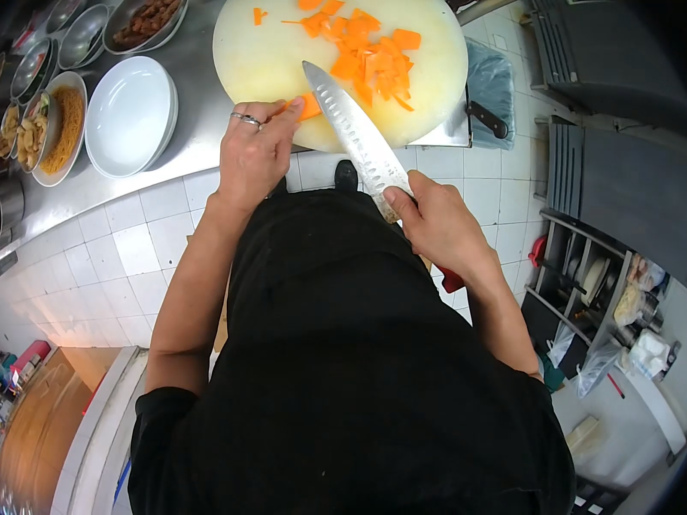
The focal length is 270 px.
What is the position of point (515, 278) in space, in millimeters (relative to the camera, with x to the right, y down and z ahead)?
(1212, 129, 1570)

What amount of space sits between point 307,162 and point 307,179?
0.080 meters

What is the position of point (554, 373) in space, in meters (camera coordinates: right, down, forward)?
(1.620, 0.826, 1.367)

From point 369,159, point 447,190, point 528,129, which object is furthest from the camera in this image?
point 528,129

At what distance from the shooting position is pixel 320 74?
258 millimetres

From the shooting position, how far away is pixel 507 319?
0.262 m

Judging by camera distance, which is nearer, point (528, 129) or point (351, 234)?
point (351, 234)

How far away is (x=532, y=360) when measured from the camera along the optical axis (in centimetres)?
27.0

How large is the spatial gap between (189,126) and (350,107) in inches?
11.34

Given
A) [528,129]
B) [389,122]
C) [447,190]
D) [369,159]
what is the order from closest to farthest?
[447,190] → [369,159] → [389,122] → [528,129]

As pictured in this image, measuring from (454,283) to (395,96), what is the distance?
26.1cm

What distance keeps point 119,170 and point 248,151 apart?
0.904 feet

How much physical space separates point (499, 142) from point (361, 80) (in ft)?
2.053

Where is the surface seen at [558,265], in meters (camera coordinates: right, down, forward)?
(1.501, 0.028, 1.376)

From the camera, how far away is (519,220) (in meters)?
1.401

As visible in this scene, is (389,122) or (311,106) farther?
(389,122)

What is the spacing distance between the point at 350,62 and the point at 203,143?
27.4 cm

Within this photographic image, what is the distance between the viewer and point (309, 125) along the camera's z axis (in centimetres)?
31.5

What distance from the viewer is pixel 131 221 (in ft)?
3.410

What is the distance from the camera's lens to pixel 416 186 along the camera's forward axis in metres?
0.276

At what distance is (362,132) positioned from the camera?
10.96 inches

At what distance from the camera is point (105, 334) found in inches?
47.24
